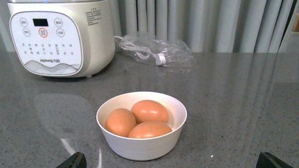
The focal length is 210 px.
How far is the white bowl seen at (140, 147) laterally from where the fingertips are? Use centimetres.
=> left: 2.0cm
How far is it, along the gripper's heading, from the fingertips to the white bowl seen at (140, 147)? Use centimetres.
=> around 10.9cm
